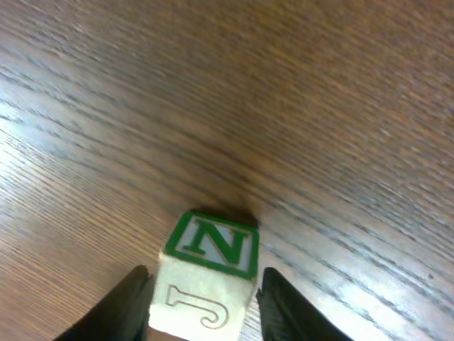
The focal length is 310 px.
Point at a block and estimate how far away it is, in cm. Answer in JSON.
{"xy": [209, 256], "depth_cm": 9.1}
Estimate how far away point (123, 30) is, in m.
0.10
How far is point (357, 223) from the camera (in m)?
0.11
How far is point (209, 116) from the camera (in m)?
0.10
